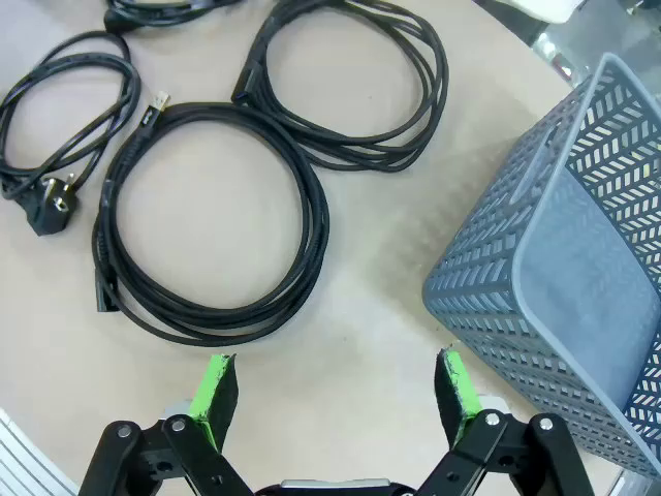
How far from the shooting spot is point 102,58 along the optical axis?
0.242m

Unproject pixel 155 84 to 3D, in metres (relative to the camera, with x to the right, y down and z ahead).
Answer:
(-0.142, -0.139, 0.257)

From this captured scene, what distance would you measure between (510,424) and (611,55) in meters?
0.261

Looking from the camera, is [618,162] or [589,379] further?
[618,162]

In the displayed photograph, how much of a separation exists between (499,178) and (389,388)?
181mm

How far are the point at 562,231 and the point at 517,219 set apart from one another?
175 mm

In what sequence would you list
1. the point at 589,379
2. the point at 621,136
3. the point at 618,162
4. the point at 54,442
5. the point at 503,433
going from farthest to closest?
the point at 618,162, the point at 621,136, the point at 54,442, the point at 589,379, the point at 503,433

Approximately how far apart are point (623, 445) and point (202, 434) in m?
0.264

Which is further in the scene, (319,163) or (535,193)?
(319,163)

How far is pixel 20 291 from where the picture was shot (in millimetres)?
218

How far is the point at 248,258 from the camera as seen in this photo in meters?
0.252

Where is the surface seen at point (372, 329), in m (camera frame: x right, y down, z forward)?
(0.029, 0.051, 0.260)

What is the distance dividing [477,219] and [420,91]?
127 millimetres

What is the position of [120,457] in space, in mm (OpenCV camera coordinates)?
(-52, 50, 73)

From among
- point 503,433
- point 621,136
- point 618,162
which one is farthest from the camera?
point 618,162

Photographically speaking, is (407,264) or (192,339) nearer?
(192,339)

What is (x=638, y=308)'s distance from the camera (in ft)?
1.000

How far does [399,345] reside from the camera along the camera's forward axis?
261mm

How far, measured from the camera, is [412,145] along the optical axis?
268 mm

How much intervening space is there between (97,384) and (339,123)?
0.268 metres

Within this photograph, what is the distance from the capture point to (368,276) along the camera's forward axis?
0.866 feet

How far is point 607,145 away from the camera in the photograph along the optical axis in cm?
25.1

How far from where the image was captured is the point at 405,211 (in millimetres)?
275
